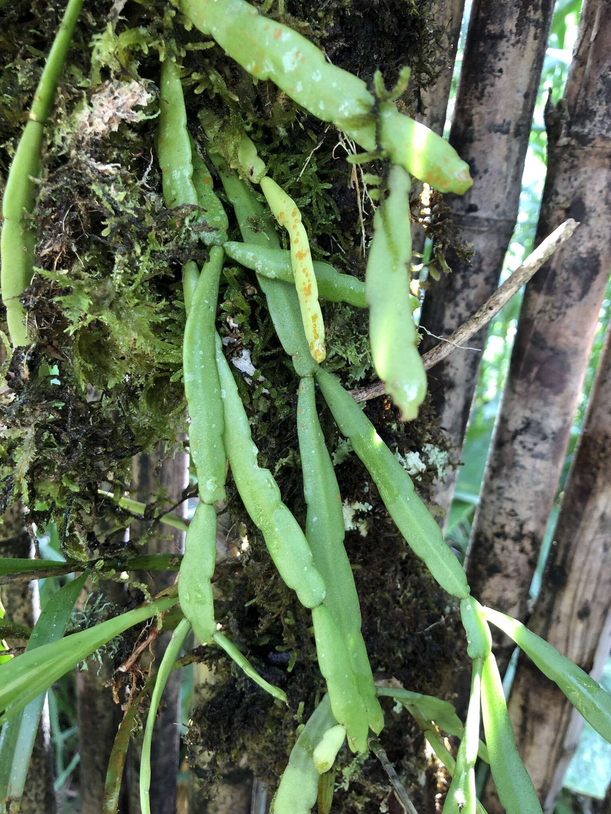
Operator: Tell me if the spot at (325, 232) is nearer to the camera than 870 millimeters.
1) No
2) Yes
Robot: 2
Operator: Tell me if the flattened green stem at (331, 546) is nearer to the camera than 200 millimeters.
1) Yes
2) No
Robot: 2
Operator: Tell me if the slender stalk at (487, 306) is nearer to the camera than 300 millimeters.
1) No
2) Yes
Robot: 1
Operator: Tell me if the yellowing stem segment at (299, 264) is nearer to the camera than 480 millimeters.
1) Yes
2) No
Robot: 1
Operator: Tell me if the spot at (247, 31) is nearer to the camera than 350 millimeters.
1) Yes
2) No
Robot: 1
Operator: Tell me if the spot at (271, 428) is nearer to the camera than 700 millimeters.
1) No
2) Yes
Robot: 2
